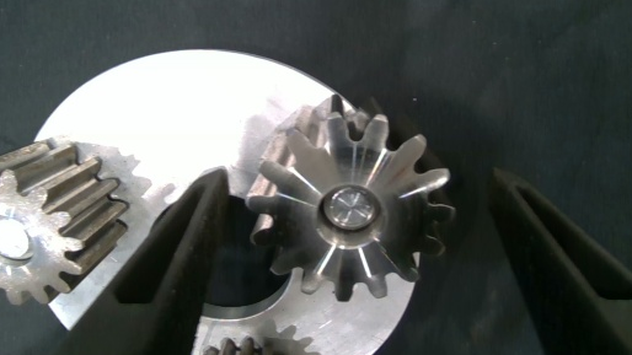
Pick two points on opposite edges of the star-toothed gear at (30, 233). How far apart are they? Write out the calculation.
Real span ≈ 4.2 cm
Edges: (3, 155), (52, 297)
Span in the image = √((52 − 3)² + (297 − 155)²) = 150 px
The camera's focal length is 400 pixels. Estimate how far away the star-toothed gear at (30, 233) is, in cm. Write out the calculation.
Depth = focal length × real span ÷ span in the image = 400 × 4.2 ÷ 150 = 11.2 cm
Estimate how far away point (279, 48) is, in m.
0.114
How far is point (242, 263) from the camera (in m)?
0.141
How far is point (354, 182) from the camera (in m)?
0.099
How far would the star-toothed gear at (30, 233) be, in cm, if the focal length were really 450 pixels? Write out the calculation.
Depth = focal length × real span ÷ span in the image = 450 × 4.2 ÷ 150 = 12.6 cm
